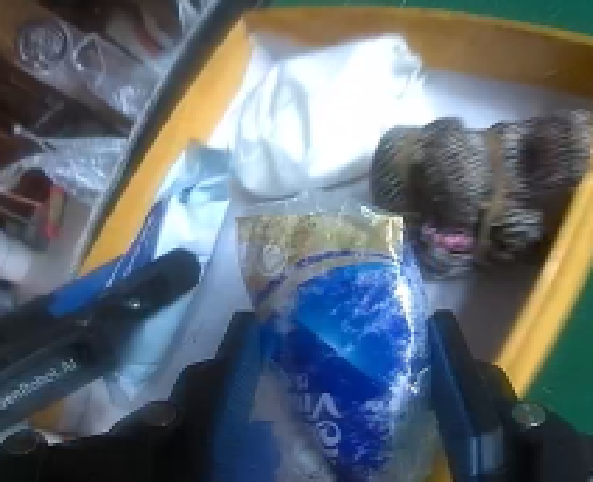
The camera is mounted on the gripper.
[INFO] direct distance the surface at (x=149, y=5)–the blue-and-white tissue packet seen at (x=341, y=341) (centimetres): 85.4
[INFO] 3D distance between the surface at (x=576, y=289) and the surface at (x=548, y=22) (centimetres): 12.5
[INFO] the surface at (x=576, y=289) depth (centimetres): 13.4
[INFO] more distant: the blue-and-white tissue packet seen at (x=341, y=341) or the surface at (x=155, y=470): blue-and-white tissue packet seen at (x=341, y=341)
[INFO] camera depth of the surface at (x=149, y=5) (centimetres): 77.0
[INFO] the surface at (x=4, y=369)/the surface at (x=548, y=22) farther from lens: surface at (x=548, y=22)
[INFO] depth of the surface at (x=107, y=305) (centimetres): 14.0
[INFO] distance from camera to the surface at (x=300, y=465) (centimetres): 10.5
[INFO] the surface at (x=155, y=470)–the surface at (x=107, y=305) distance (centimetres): 8.1
